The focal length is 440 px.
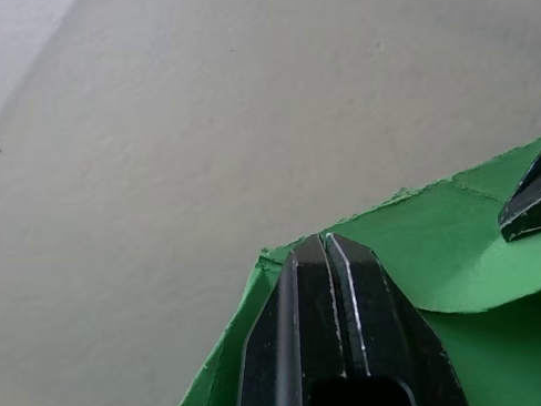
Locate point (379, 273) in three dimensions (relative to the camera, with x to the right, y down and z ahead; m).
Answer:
(0.018, 0.012, 0.073)

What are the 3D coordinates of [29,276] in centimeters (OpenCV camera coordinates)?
(-6.0, 1.8, 11.0)

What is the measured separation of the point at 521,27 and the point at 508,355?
0.289ft

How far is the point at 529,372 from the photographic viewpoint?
3.06 inches

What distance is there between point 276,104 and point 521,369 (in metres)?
0.086

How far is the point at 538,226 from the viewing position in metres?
0.081

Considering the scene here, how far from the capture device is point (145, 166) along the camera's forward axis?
4.75 inches

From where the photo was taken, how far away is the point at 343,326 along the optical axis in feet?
0.204

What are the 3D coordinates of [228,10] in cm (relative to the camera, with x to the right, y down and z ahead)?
(-1.3, -6.2, 14.4)

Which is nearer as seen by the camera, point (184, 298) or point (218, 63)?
point (184, 298)

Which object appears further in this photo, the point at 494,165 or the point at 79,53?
the point at 79,53

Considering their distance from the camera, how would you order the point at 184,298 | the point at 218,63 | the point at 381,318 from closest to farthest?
the point at 381,318, the point at 184,298, the point at 218,63

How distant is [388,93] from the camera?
4.60 inches

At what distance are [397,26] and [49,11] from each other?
4.83 inches

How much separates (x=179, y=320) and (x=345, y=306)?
0.045 meters

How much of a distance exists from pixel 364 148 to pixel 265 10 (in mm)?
61

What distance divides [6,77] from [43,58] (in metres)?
0.014

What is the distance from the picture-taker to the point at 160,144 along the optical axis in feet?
0.405

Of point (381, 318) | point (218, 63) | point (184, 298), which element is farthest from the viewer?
point (218, 63)

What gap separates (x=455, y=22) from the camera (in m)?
0.123

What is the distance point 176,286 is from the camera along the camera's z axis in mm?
100

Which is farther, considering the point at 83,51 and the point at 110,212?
the point at 83,51

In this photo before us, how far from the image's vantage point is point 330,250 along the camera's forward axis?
3.49 inches
